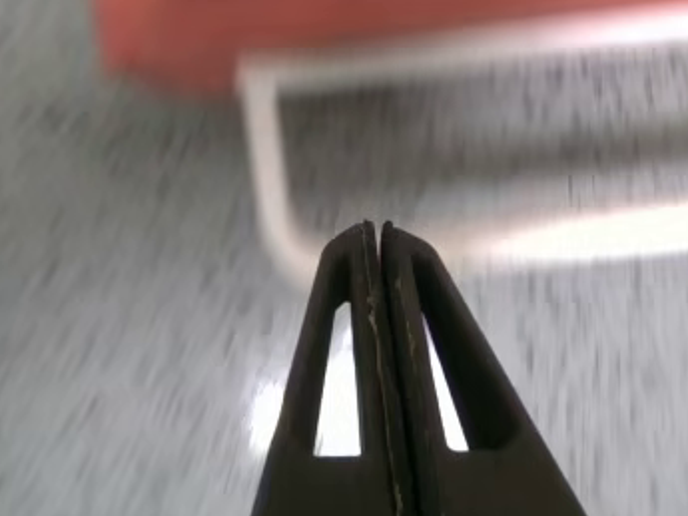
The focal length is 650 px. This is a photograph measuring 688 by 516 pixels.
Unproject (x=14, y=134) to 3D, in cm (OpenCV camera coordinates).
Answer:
(-10.0, -3.7, 19.2)

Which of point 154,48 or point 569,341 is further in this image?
point 569,341

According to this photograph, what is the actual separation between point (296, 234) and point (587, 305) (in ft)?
0.321

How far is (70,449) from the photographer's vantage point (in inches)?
8.23

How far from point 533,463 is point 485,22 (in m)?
0.079

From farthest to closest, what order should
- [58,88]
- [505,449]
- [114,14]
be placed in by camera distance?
[58,88] > [114,14] > [505,449]

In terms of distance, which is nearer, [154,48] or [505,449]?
[505,449]

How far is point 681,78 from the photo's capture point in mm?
202

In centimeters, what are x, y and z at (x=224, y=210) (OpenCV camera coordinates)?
(-3.7, -1.5, 20.0)

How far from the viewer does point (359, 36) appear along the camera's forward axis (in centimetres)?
11.9

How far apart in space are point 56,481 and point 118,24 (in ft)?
0.528

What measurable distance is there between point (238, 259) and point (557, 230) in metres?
0.095

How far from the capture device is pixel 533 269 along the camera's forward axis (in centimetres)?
20.9

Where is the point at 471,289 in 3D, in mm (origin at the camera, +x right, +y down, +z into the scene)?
(41, 10, 209)

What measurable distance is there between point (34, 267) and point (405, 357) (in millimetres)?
151

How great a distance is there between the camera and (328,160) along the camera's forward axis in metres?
0.199

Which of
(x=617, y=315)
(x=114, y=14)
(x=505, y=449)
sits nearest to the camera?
(x=505, y=449)

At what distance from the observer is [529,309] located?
0.211 meters

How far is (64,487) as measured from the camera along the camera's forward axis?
21.1 cm

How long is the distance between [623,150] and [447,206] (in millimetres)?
57

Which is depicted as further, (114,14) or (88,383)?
(88,383)

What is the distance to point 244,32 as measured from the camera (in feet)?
0.382

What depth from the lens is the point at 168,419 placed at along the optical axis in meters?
0.210
